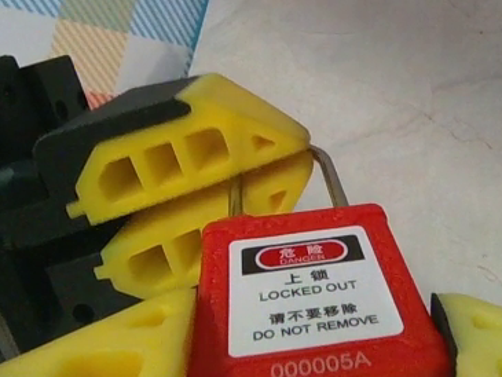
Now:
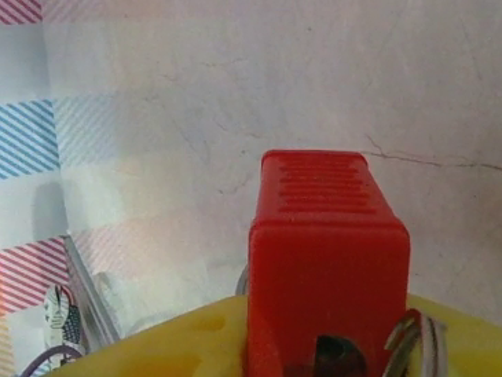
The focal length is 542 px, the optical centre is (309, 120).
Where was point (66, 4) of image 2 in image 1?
out of view
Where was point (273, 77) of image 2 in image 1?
out of view
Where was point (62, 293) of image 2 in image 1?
hidden
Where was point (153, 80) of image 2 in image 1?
out of view
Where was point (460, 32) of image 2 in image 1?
out of view
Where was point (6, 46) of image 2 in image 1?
out of view
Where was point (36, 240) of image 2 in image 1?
hidden
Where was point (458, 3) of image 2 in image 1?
out of view
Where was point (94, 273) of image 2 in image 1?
hidden
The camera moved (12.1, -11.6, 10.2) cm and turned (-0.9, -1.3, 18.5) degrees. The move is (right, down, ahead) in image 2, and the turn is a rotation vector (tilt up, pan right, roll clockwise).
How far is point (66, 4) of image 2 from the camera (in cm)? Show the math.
Same point in image 1: out of view, so can't triangulate
Estimated depth ~ 42.7 cm
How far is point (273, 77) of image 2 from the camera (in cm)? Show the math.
Same point in image 1: out of view, so can't triangulate
Estimated depth ~ 16.6 cm
